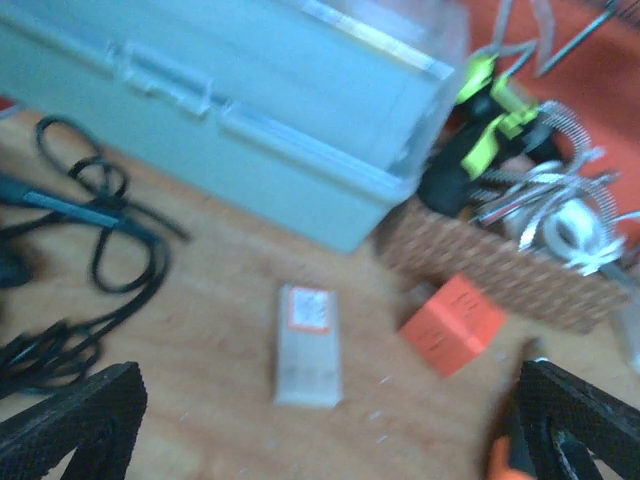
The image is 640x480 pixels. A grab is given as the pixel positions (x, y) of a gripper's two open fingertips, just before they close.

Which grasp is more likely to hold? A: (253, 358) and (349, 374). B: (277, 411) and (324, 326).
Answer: A

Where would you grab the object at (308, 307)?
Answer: [[260, 341], [343, 351]]

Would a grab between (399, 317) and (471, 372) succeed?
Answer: Yes

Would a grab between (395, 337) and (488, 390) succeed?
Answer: No

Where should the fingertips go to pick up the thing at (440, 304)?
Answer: [[416, 295], [483, 359]]

